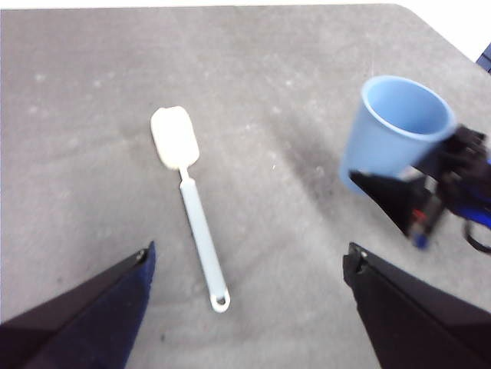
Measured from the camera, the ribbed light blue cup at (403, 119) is 38.3 cm away.
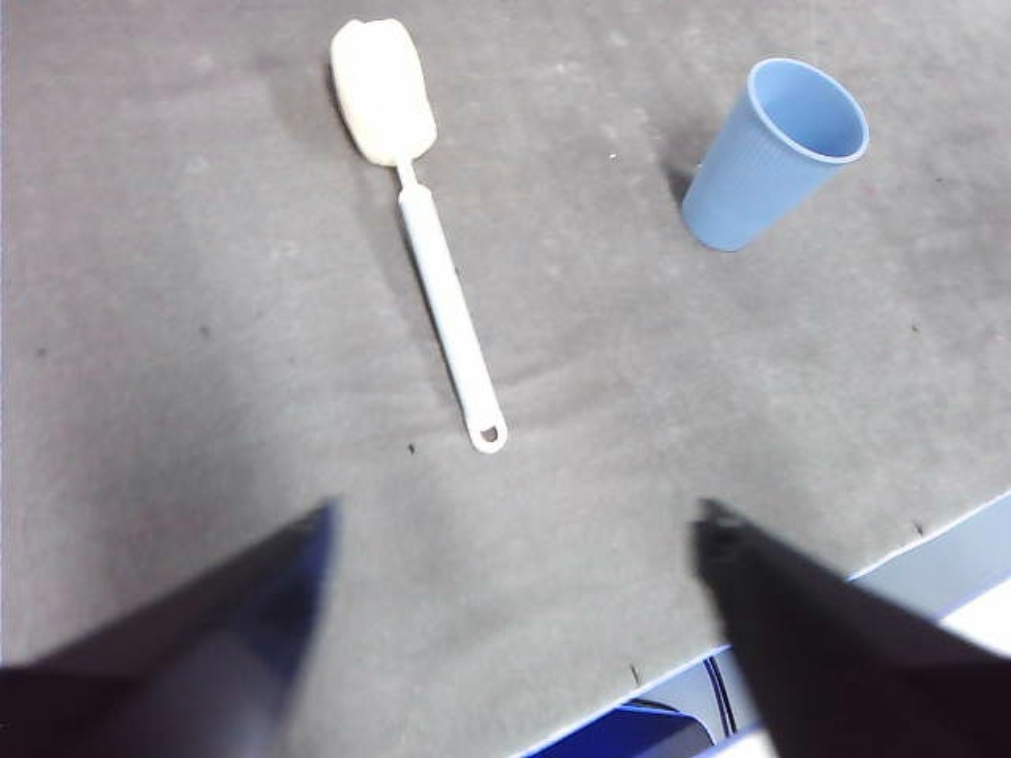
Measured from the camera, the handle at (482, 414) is 38.4 cm away.
